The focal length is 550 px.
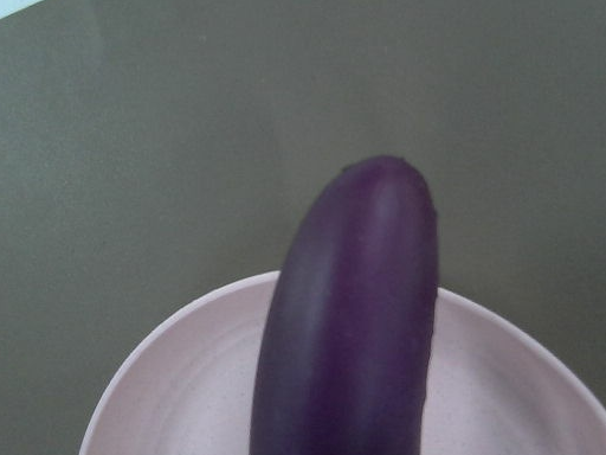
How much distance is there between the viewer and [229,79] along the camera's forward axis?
0.763 feet

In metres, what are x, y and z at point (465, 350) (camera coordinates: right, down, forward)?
(0.058, 0.044, 0.197)

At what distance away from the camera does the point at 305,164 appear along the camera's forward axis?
22.3 cm

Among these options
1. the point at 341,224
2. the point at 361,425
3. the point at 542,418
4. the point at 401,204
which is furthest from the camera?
the point at 542,418

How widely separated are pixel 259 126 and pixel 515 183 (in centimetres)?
10.2

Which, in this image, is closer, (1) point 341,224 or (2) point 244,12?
(1) point 341,224

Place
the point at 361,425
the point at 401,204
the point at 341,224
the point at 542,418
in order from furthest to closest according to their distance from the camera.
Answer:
the point at 542,418, the point at 401,204, the point at 341,224, the point at 361,425

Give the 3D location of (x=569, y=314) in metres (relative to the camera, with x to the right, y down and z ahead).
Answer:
(0.095, 0.031, 0.198)

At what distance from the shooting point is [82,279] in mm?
247

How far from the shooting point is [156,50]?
0.792 ft

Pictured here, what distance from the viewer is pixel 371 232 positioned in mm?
134

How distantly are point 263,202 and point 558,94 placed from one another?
11.8 cm

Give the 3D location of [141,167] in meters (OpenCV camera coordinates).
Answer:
(-0.071, -0.026, 0.242)

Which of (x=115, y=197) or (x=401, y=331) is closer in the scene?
(x=401, y=331)

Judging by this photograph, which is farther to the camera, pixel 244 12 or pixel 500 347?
pixel 244 12

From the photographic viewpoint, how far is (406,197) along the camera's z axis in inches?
6.73

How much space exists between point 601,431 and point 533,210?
0.077 meters

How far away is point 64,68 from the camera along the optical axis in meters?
0.253

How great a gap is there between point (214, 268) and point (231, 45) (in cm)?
9.4

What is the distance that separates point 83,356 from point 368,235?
6.74 inches

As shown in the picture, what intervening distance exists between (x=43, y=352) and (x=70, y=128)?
10.4 centimetres

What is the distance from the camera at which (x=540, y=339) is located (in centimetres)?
20.0

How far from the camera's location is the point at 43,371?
25.1 centimetres
